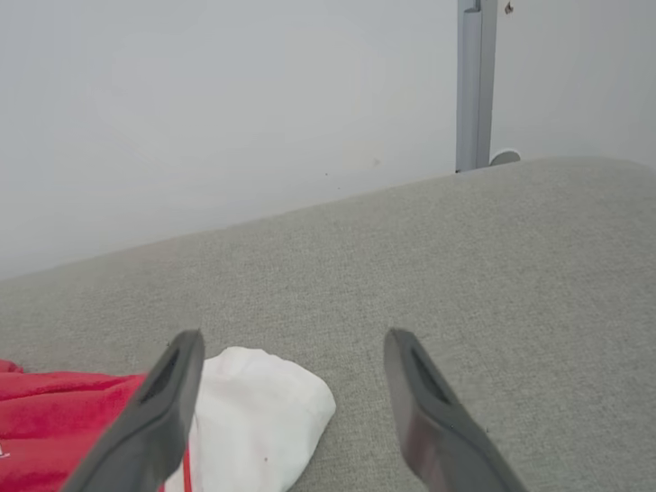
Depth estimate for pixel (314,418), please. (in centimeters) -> 22.6 cm
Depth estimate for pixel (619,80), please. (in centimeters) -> 66.0 cm
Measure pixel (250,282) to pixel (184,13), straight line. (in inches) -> 12.2 in
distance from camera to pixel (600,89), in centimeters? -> 66.2 cm
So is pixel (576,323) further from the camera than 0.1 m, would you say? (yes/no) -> yes
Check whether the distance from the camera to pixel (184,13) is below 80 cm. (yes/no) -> yes
